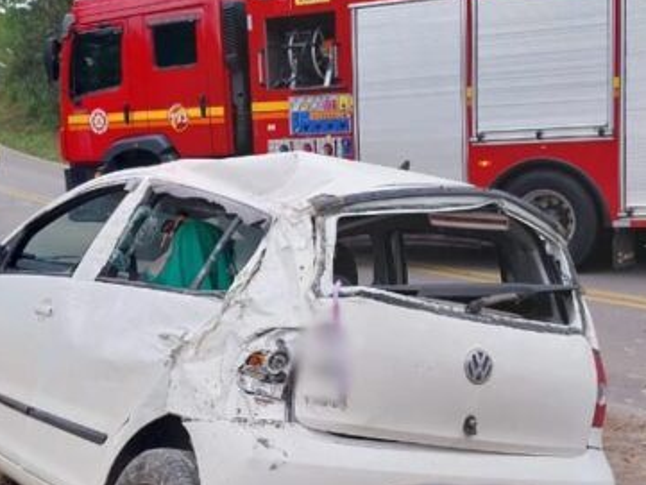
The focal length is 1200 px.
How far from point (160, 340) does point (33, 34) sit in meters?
41.0

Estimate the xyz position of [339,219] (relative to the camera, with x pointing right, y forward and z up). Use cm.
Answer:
(5, 382, 7)

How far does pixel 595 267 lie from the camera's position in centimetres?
1191

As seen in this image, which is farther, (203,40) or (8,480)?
(203,40)

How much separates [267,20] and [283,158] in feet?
29.3

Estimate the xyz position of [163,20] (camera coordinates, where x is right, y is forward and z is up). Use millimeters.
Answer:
(-1830, 13763, 2544)

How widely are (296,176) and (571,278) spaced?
1005mm

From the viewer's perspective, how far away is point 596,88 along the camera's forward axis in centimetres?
1150

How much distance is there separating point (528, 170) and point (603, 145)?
834 mm

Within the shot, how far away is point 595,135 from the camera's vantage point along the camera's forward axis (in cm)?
1154

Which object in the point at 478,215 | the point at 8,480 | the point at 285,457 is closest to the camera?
the point at 285,457

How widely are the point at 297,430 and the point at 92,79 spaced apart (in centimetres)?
1169

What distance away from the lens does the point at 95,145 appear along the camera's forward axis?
14.5 meters

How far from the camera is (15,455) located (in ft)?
15.2

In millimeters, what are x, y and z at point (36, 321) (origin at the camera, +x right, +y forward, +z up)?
(-1109, 4591, -305)

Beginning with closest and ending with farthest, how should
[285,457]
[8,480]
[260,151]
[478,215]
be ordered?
[285,457], [478,215], [8,480], [260,151]

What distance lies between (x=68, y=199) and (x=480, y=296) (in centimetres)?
194

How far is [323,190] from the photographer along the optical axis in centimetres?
392

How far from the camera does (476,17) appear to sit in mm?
12088

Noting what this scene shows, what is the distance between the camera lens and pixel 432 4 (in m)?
12.4

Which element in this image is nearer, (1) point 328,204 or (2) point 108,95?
(1) point 328,204

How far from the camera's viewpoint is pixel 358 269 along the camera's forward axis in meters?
3.91

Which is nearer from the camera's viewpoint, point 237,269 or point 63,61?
point 237,269
